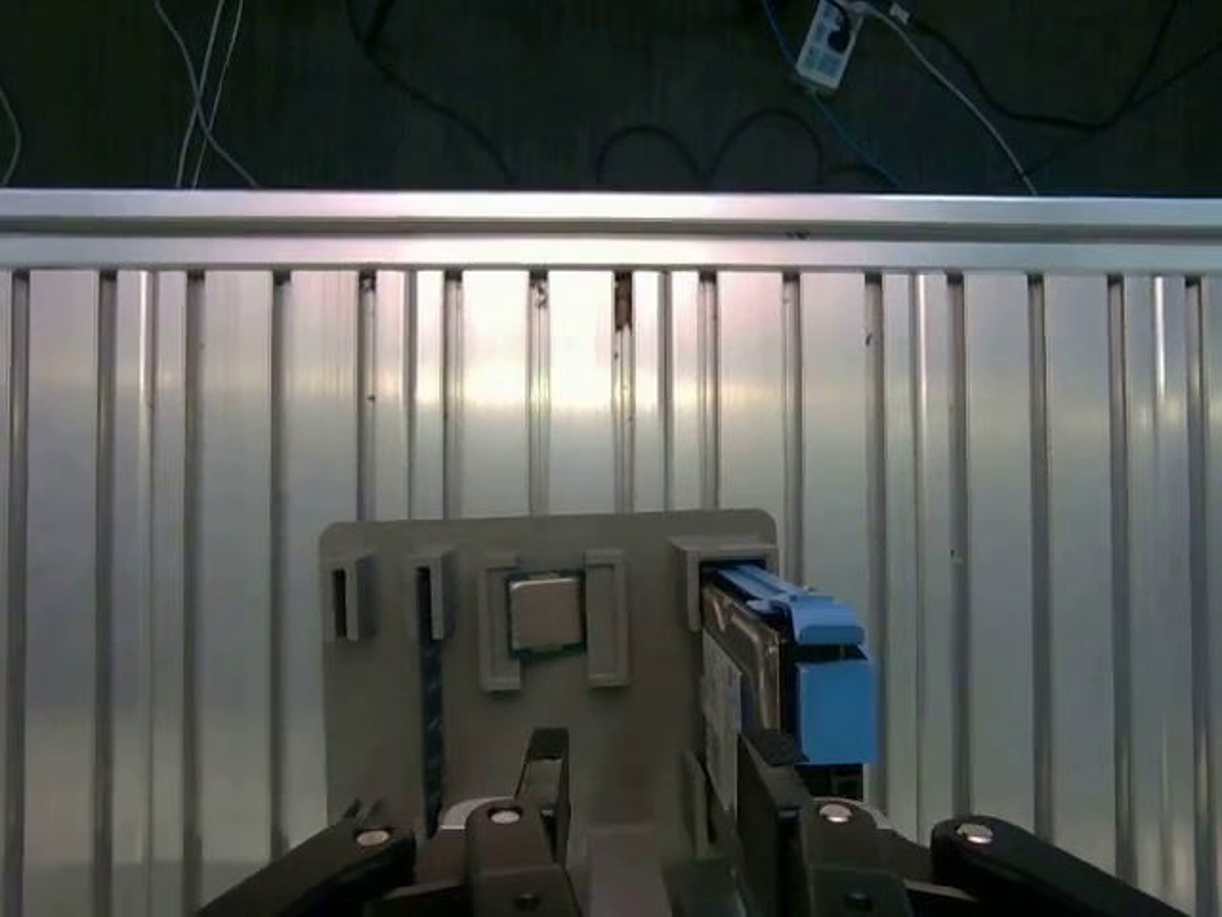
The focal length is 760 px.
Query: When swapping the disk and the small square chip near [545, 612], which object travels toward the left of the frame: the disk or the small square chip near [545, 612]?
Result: the disk
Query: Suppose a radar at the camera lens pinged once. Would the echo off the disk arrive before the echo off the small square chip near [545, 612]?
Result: yes
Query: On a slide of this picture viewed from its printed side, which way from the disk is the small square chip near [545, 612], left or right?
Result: left
